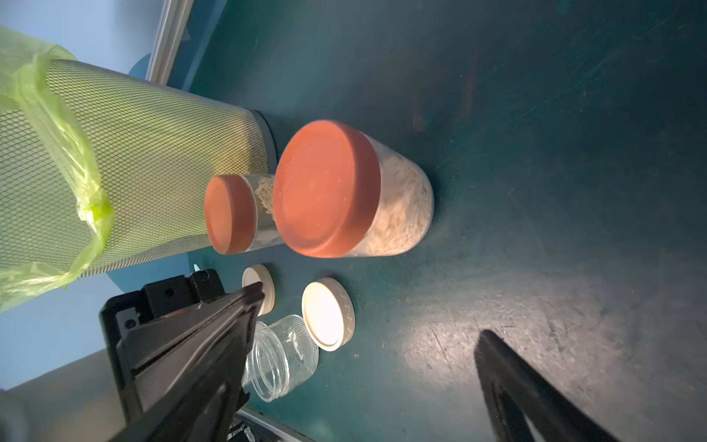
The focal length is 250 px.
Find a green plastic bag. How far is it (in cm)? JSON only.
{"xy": [77, 174], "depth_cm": 21.3}
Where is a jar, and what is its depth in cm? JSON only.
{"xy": [352, 195], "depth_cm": 13.7}
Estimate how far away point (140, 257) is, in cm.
30.1
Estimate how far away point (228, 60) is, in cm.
46.9
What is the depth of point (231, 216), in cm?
24.7
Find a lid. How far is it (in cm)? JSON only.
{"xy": [327, 177], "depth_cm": 14.8}
